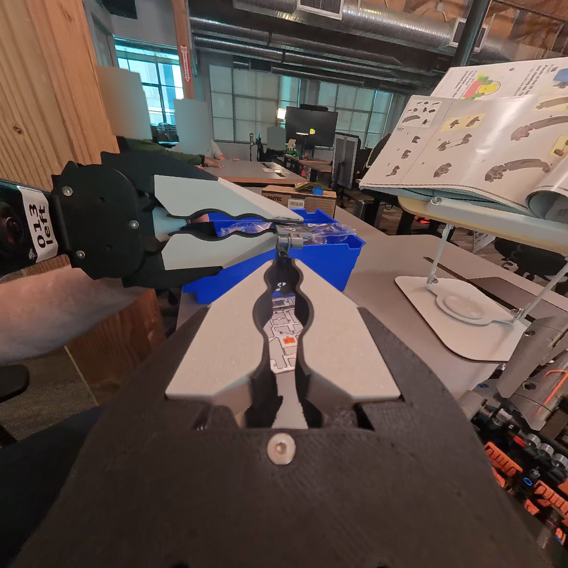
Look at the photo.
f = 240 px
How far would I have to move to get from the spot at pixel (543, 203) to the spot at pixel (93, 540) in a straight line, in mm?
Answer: 445
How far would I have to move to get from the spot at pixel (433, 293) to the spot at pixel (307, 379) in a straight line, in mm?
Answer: 484
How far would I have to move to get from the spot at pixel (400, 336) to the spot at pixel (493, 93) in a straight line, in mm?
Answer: 437
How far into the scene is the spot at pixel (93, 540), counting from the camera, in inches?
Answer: 1.5
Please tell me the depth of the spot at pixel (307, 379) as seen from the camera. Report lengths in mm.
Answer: 71
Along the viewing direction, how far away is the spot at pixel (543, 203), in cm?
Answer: 28.6
